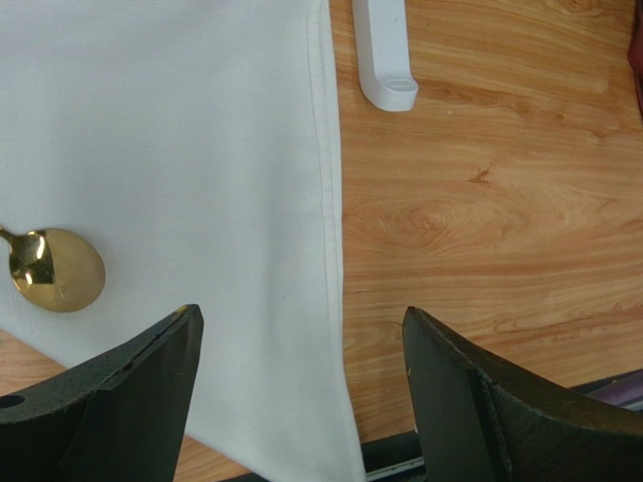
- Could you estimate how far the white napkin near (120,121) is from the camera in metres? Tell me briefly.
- Approximately 0.246 m.
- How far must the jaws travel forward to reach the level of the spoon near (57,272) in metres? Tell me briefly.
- Close to 0.053 m.
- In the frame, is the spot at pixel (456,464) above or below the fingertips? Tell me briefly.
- In the frame, the spot at pixel (456,464) is below the fingertips.
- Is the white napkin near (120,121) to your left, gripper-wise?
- yes
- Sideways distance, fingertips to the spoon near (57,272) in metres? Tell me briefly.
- For the spoon near (57,272): 0.119 m left.
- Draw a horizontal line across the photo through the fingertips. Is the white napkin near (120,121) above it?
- Yes.
